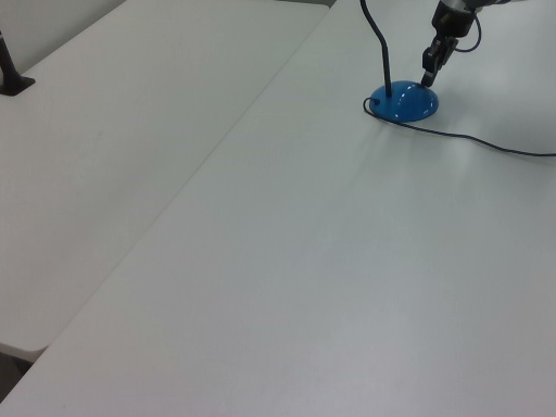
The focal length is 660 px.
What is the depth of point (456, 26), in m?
1.237
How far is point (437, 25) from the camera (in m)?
1.254
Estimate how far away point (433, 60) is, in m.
1.258
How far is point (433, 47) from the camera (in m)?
1.262
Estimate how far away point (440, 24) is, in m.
1.247
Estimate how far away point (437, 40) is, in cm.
126.3
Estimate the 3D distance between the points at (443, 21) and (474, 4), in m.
0.150
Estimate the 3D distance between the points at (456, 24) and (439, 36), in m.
0.040
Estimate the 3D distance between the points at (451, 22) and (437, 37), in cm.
4.1
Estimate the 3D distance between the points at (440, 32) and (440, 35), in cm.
0.6
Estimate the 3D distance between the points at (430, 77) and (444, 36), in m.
0.104
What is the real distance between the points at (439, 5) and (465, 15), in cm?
5.3
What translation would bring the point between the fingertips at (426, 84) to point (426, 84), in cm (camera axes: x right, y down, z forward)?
-0.1, 0.1, -0.6
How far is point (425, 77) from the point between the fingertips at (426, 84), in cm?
2.3
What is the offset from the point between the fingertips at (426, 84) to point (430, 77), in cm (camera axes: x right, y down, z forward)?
0.5, -1.0, -2.6
